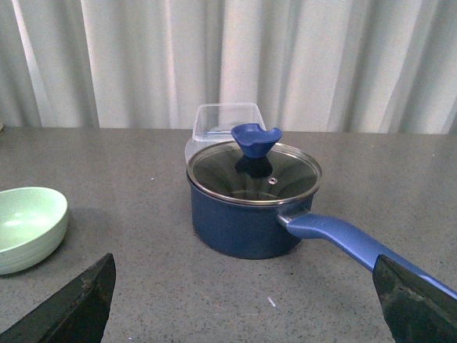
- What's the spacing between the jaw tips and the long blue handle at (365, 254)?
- 7.2 in
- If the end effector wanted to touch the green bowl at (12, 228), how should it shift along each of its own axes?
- 10.7 in left, 6.9 in down and 9.9 in forward
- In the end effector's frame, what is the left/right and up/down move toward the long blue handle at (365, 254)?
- 4.4 in right and 3.7 in down
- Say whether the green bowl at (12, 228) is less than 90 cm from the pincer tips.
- Yes
